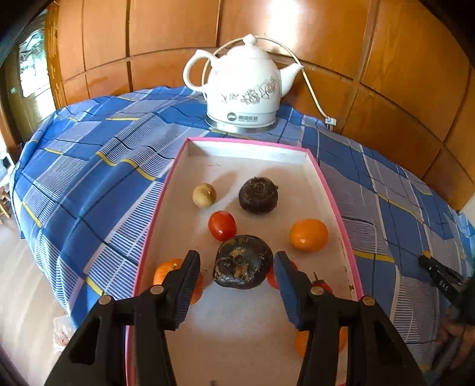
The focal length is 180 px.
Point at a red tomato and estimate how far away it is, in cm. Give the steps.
Location: (222, 226)
Edges: (209, 232), (234, 219)
Apparent span = √((234 - 209)² + (232 - 219)²) = 28 px
True span ≈ 2.6 cm
Distance from the camera = focal length × true span / apparent span = 180 × 2.6 / 28 = 16.7 cm
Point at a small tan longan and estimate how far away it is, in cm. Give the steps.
Location: (204, 194)
Edges: (192, 195), (216, 195)
Apparent span = 216 - 192 = 24 px
True span ≈ 2.6 cm
Distance from the camera = focal length × true span / apparent span = 180 × 2.6 / 24 = 19.5 cm
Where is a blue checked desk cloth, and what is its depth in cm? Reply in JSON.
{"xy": [88, 184], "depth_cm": 20.6}
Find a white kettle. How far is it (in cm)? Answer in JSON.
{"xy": [243, 86], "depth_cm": 26.2}
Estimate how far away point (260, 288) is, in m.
0.15
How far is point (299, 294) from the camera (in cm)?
7.5
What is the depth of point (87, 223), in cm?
15.3
